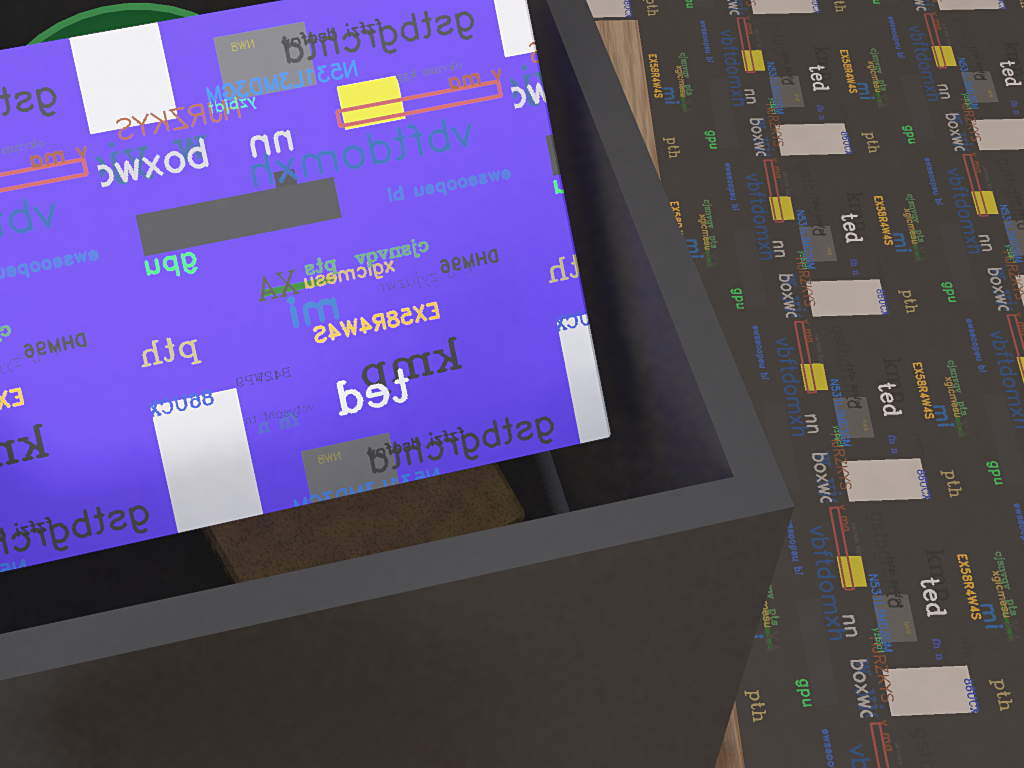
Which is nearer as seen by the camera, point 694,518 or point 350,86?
point 694,518

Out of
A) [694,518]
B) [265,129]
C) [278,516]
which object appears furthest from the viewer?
[278,516]

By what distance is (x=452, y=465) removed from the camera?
557 millimetres

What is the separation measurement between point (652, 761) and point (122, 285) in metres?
0.24

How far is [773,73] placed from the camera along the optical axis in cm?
220.5

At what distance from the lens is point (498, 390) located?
55.8 cm

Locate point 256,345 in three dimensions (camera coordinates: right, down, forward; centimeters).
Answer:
(-7.8, -1.2, 54.4)

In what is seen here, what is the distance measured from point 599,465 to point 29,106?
248 mm

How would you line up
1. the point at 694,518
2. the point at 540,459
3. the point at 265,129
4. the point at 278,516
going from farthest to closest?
1. the point at 540,459
2. the point at 278,516
3. the point at 265,129
4. the point at 694,518

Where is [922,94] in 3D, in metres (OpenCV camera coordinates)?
(0.504, -0.356, 2.191)

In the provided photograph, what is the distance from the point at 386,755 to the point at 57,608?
21.0 cm

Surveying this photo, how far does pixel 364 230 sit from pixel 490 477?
0.577 ft

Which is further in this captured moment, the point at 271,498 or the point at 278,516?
the point at 278,516

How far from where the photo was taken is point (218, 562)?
69.6 cm

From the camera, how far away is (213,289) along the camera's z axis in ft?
1.77

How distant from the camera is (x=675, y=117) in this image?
7.078 feet

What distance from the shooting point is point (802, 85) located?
219.4 centimetres

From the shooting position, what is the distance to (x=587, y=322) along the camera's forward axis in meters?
0.56

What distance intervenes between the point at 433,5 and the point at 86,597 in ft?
0.97

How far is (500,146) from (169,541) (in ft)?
0.85

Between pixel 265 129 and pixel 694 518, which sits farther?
pixel 265 129

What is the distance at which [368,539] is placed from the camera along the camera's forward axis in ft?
2.24

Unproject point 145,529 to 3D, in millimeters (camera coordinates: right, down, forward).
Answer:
(-111, 44, 542)
